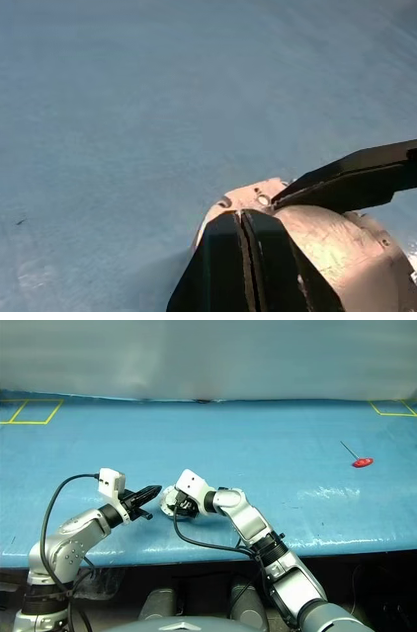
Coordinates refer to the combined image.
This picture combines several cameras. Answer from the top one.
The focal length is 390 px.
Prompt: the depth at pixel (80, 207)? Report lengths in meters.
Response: Close to 0.19 meters.

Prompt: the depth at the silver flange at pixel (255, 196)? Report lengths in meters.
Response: Close to 0.15 meters.

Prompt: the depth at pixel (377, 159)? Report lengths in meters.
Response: Close to 0.15 meters.

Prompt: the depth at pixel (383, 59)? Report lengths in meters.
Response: Close to 0.47 meters.

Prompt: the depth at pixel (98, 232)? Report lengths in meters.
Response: Close to 0.18 meters.

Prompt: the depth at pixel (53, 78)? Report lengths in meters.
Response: Close to 0.25 meters.

